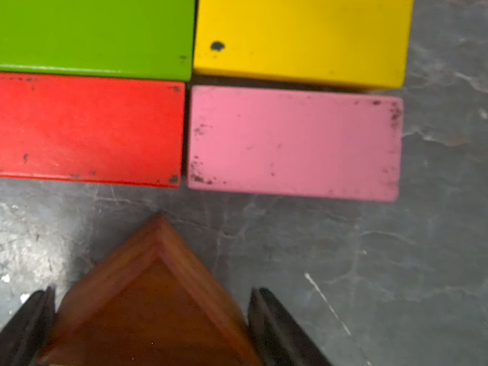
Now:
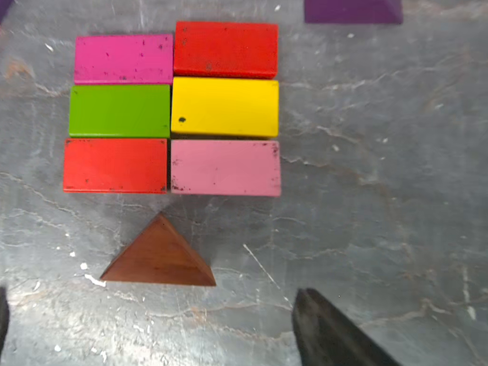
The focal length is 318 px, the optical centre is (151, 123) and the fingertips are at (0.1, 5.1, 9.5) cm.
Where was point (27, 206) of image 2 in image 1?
out of view
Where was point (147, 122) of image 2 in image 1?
[148, 49]
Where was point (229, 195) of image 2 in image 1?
[298, 195]
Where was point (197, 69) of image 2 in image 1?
out of view
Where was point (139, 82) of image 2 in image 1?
out of view
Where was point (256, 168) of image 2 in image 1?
[356, 147]
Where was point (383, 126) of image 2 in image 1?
out of view
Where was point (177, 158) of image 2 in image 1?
[204, 122]
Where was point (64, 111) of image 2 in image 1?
out of view
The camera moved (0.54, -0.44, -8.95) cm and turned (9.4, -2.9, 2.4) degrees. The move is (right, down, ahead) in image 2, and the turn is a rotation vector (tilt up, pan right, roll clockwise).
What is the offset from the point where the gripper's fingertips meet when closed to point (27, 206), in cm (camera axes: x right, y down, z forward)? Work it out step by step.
In image 1: out of view, so can't triangulate
Depth by eye ≈ 19.8 cm
Right of the camera ≈ -7.7 cm
Down from the camera ≈ 4.8 cm
From the fingertips = (right, down, depth) - fingertips = (-7.7, 4.8, 19.8) - (0.1, 5.1, 9.5) = (-7.8, -0.3, 10.3) cm
Between the fingers? no
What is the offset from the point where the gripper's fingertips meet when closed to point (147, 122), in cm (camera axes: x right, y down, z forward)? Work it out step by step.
In image 1: (148, 49)
Lens distortion: small, but non-square pixels can throw off triangulation
Depth by eye ≈ 18.4 cm
Right of the camera = (x - centre x) × depth / focal length = (147 - 151) × 18.4 / 318 = -0.2 cm
Down from the camera = (y - centre y) × depth / focal length = (122 - 123) × 18.4 / 318 = -0.1 cm
From the fingertips = (right, down, depth) - fingertips = (-0.2, -0.1, 18.4) - (0.1, 5.1, 9.5) = (-0.3, -5.2, 8.9) cm
Between the fingers? no
